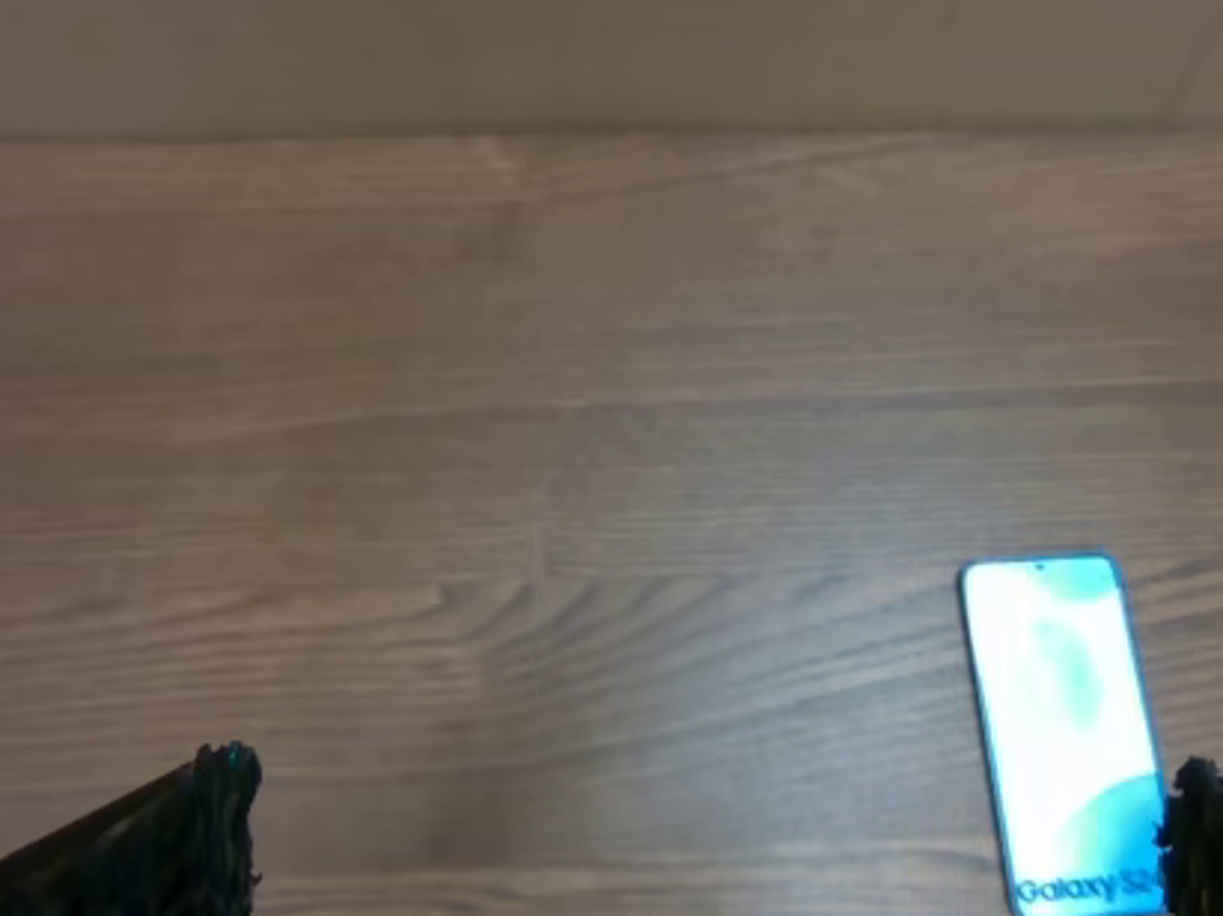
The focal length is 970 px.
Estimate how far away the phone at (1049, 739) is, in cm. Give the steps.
Physical span ~ 7.6 cm
Opposite edges: (985, 750), (1149, 724)
Apparent span = sqrt((1149 - 985)**2 + (750 - 724)**2) = 166 px
Depth = focal length * physical span / apparent span = 970 * 7.6 / 166 = 44.4 cm
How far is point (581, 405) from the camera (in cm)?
48.2
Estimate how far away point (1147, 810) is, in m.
0.42
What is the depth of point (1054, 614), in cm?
44.9
